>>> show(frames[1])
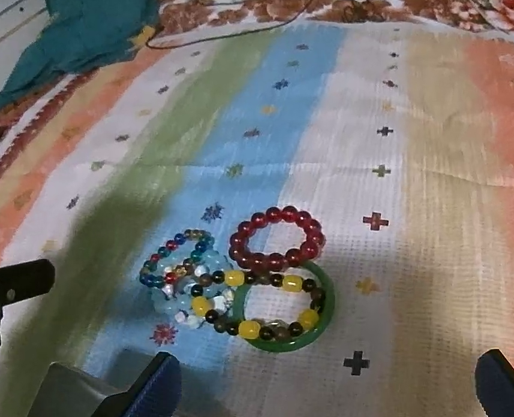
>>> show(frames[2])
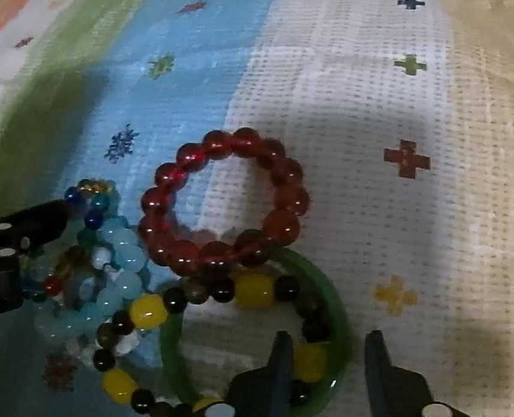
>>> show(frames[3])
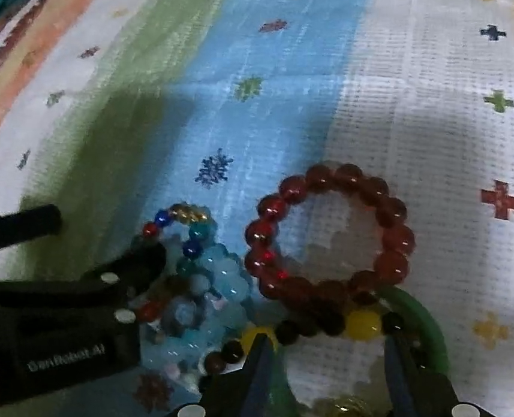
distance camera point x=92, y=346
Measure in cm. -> 10.1
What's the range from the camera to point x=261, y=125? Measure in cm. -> 19.7
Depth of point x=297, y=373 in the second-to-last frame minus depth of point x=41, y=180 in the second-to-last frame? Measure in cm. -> -7.3
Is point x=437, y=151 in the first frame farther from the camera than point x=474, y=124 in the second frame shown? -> Yes.
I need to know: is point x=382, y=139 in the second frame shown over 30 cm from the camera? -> No.
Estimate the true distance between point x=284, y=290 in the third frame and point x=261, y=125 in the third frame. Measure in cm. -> 9.5
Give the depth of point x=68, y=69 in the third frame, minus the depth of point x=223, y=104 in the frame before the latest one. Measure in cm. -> 12.6
